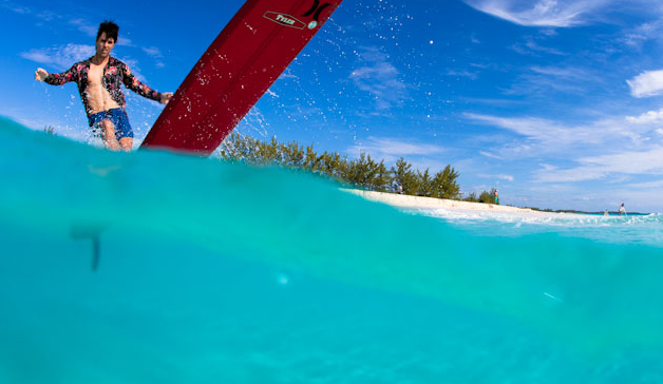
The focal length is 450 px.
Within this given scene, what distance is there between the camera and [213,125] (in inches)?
286

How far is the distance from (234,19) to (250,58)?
611mm

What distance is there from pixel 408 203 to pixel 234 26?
12.5 meters

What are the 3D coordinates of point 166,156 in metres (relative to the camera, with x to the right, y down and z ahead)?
(-1.71, -0.38, 4.84)

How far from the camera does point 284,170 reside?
15.8 ft

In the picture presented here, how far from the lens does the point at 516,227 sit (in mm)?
6307

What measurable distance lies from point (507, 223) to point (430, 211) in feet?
4.85

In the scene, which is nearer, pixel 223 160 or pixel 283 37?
pixel 223 160

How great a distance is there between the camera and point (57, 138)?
473 centimetres

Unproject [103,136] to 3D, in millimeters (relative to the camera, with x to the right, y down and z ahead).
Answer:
(-2891, -720, 6008)

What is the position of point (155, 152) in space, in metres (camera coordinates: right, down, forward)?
(-1.82, -0.42, 4.87)

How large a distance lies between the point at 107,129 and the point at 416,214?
13.5 ft

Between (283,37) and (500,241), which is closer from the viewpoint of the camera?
(500,241)

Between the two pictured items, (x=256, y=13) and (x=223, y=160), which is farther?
(x=256, y=13)

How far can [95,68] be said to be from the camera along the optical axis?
6.24 metres

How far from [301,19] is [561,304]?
217 inches

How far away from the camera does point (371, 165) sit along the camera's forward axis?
24.4 metres

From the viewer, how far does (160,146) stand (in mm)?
6764

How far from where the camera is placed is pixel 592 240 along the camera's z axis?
5306mm

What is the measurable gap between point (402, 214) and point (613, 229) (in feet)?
13.4

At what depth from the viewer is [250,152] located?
2112 cm
